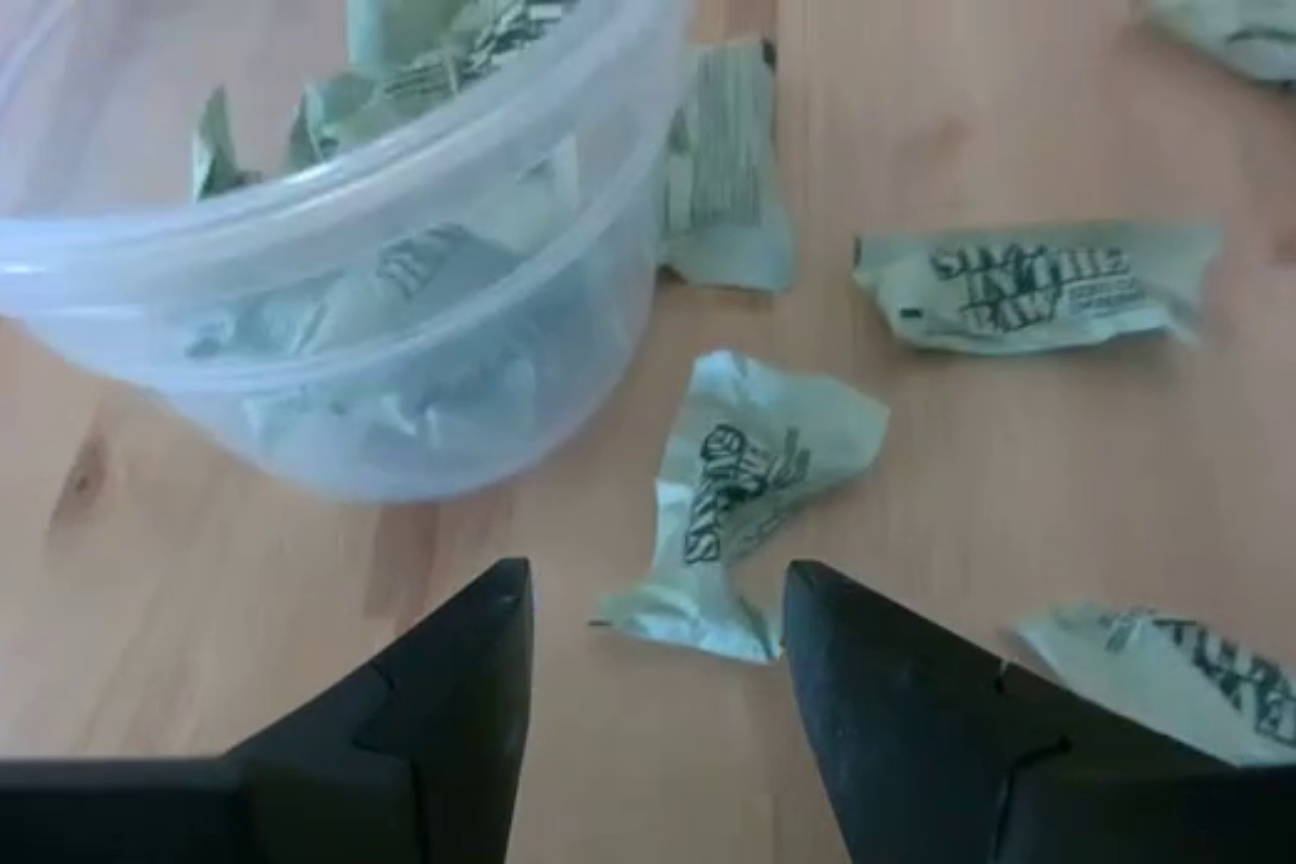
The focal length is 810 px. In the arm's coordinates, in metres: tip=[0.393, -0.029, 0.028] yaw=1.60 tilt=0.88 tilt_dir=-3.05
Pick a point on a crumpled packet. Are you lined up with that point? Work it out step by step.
Crumpled packet: pixel (743, 485)
Spot straight below the gripper: (662, 631)
Gap right in the picture ≈ 0.015 m
Gap up in the picture ≈ 0.023 m
Picture right, in the arm's axes = (cos(yaw), sin(yaw)) = (cos(1.60), sin(1.60)) = (-0.029, 1.000)
Picture up, in the arm's axes = (-sin(yaw), cos(yaw)) = (-1.000, -0.029)
Move = gap right * picture right + gap up * picture up = 0.015 * (-0.029, 1.000) + 0.023 * (-1.000, -0.029) = (-0.023, 0.014) m
New position = tip + move = (0.393, -0.029) + (-0.023, 0.014) = (0.370, -0.015) m
Distance to move = sqrt((-0.023)^2 + 0.014^2) = 0.027 m
Lined up (within 0.02 m)? 0.027 >= 0.02, so no
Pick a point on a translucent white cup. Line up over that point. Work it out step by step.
Translucent white cup: pixel (286, 249)
Spot straight below the gripper: (662, 631)
Gap right in the picture ≈ -0.028 m
Gap up in the picture ≈ 0.006 m
Picture right, in the arm's axes = (cos(yaw), sin(yaw)) = (cos(1.60), sin(1.60)) = (-0.029, 1.000)
Picture up, in the arm's axes = (-sin(yaw), cos(yaw)) = (-1.000, -0.029)
Move = gap right * picture right + gap up * picture up = -0.028 * (-0.029, 1.000) + 0.006 * (-1.000, -0.029) = (-0.005, -0.028) m
New position = tip + move = (0.393, -0.029) + (-0.005, -0.028) = (0.388, -0.057) m
Distance to move = sqrt((-0.005)^2 + (-0.028)^2) = 0.028 m
Already lined up (within 0.02 m)? 0.028 >= 0.02, so no
